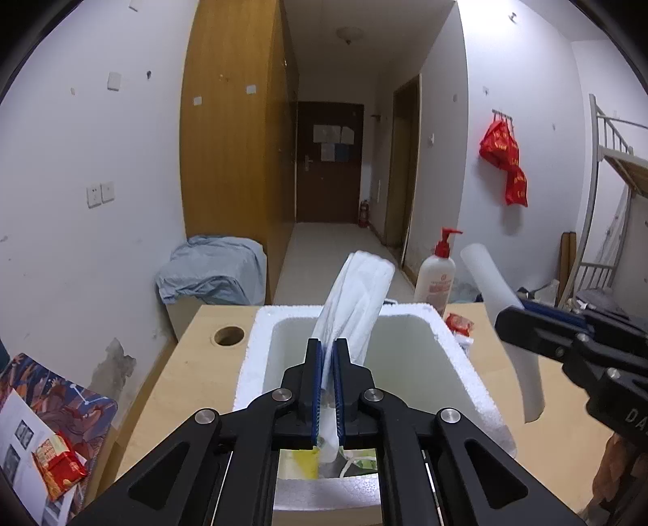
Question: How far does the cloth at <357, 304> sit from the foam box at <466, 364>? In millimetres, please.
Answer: 106

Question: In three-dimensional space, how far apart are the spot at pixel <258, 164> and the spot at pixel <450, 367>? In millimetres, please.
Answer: 1516

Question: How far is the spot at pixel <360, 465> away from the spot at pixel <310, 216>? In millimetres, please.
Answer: 4096

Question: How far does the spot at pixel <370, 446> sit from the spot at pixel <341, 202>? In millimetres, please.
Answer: 4136

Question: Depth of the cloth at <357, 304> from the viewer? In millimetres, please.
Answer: 156

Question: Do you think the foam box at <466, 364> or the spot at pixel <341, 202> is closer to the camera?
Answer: foam box at <466, 364>

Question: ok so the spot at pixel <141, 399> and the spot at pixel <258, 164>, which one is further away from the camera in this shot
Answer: spot at pixel <258, 164>

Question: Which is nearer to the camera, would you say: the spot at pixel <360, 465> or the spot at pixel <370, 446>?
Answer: spot at pixel <370, 446>

